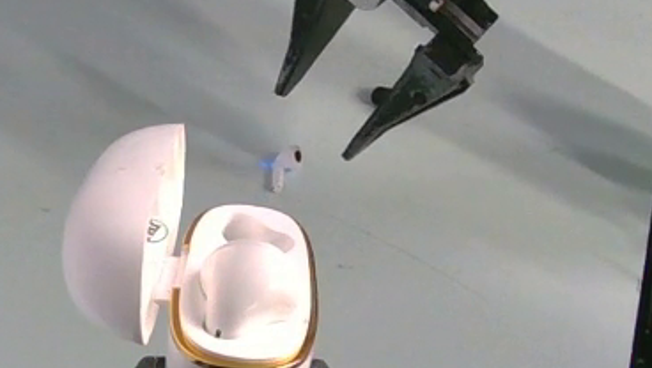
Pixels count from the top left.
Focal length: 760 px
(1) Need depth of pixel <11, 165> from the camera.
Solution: The camera is 40.9 centimetres from pixel <11, 165>.
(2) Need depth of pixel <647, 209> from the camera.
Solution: The camera is 55.8 centimetres from pixel <647, 209>.
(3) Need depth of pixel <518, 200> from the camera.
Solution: The camera is 52.1 centimetres from pixel <518, 200>.
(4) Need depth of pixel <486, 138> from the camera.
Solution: The camera is 54.5 centimetres from pixel <486, 138>.
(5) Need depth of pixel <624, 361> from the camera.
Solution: The camera is 47.2 centimetres from pixel <624, 361>.
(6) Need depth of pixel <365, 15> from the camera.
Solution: The camera is 57.9 centimetres from pixel <365, 15>.
